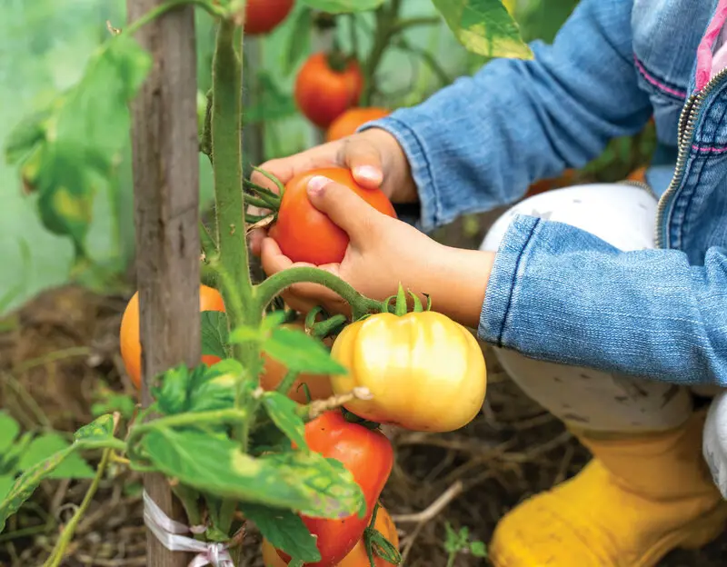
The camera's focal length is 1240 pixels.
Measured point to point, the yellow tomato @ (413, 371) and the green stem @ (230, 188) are 120mm apart.
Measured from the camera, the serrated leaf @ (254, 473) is 492mm away.
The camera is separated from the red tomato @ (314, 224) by 654mm.
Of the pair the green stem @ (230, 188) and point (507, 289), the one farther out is point (507, 289).
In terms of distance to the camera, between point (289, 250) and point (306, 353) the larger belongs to point (289, 250).
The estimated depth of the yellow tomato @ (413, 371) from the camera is 580mm.
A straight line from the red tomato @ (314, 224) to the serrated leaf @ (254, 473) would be 195mm long.
